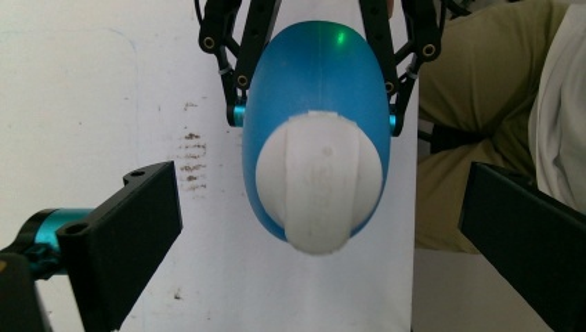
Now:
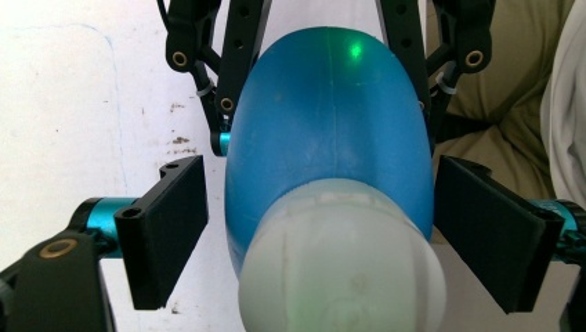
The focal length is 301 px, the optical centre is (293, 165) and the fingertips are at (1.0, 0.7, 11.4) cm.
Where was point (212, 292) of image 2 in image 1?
[212, 280]
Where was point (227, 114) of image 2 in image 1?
[242, 88]
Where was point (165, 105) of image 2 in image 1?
[179, 104]
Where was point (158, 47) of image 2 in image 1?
[176, 52]
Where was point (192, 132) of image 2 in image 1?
[203, 129]
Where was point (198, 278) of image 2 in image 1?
[200, 266]
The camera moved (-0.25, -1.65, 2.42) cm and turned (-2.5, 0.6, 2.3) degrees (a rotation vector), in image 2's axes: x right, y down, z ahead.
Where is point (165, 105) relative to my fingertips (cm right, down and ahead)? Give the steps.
Same point in image 1: (179, 104)
Lens distortion: small, but there's too little parallax to triangulate reliably
Estimated depth ≈ 29.5 cm
Right of the camera = (x - centre x) × depth / focal length = (165 - 293) × 29.5 / 301 = -12.5 cm
Down from the camera = (y - centre y) × depth / focal length = (105 - 165) × 29.5 / 301 = -5.9 cm
Offset = (right, down, depth) - fingertips = (-12.5, -5.9, 29.5) - (1.0, 0.7, 11.4) = (-13.5, -6.6, 18.1) cm
If I closed now, would that point be between the fingertips? no
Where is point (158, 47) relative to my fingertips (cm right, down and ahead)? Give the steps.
Same point in image 1: (176, 52)
Lens distortion: small
Corrected for the turn = (176, 52) rotated by (2.5, -0.6, -2.3) degrees = (165, 41)
Parallax in x = 165 - 158 = 7 px, too small to triangulate
Estimated depth ≈ 29.0 cm
Right of the camera ≈ -13.1 cm
Down from the camera ≈ -11.5 cm
Offset = (right, down, depth) - fingertips = (-13.1, -11.5, 29.0) - (1.0, 0.7, 11.4) = (-14.1, -12.2, 17.6) cm
If I closed now, would that point be between the fingertips? no
